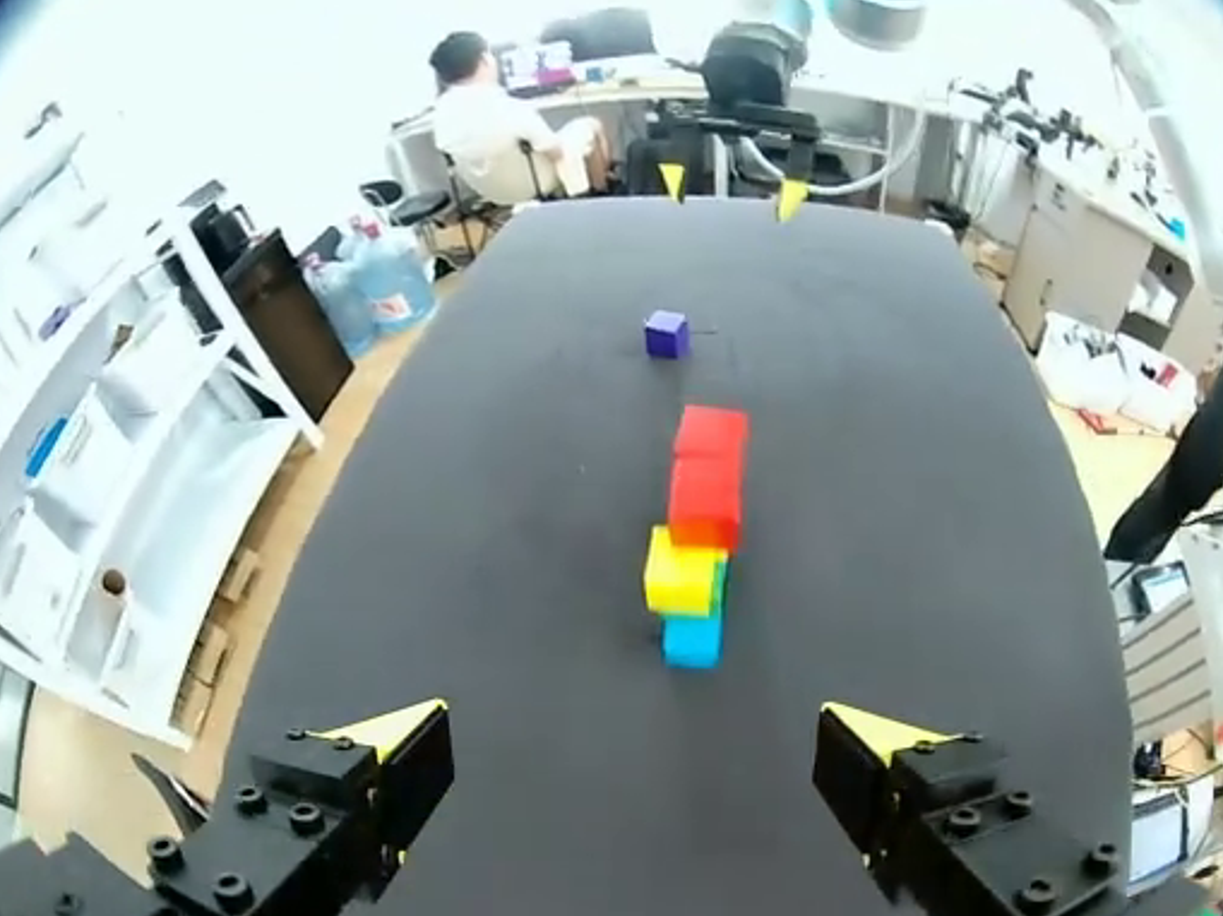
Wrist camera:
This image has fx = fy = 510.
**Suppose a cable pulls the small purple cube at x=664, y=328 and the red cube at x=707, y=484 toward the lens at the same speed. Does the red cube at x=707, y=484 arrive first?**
yes

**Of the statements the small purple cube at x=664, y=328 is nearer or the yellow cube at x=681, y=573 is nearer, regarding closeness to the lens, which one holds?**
the yellow cube is nearer

